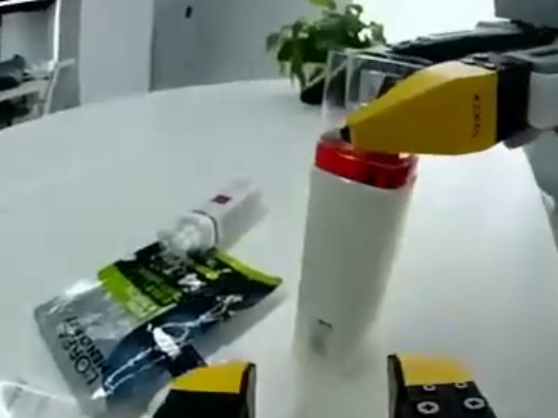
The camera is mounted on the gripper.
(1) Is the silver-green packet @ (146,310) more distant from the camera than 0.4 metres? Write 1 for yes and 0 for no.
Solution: 0
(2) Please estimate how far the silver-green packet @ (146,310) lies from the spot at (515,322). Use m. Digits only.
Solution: 0.275
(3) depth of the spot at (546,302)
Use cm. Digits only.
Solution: 21.0
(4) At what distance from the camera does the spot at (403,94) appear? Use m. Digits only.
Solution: 0.087
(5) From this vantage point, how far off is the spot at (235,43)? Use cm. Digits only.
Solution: 266.8
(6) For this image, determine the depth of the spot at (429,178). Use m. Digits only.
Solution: 0.458
